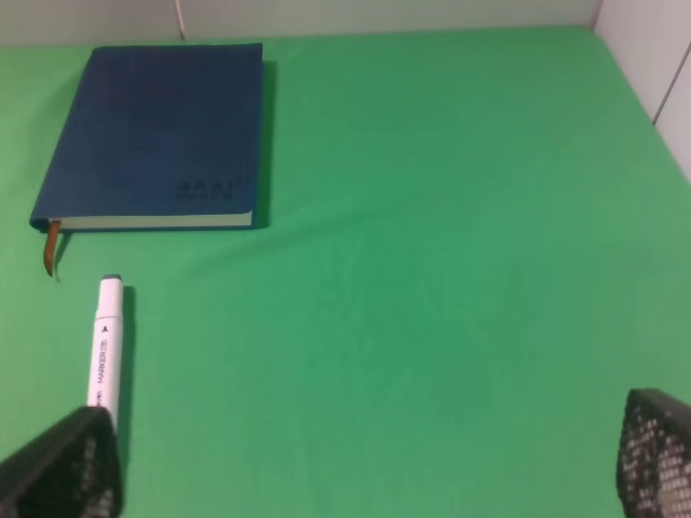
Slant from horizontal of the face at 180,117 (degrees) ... 1
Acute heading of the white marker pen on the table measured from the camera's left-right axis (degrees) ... 82
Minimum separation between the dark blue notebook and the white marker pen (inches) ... 2.1
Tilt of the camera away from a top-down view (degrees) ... 40
